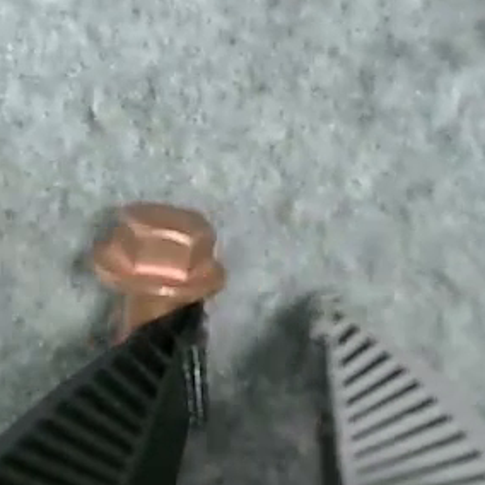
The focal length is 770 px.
The real-world width of the copper bolt is close to 0.018 m.
